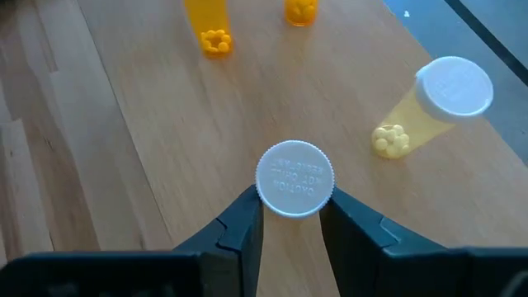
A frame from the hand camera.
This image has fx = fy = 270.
Edge to edge, the white-capped bottle at (294, 178) spans 0.027 meters.
The yellow bottle at (433, 105) is at a depth of 0.098 meters.
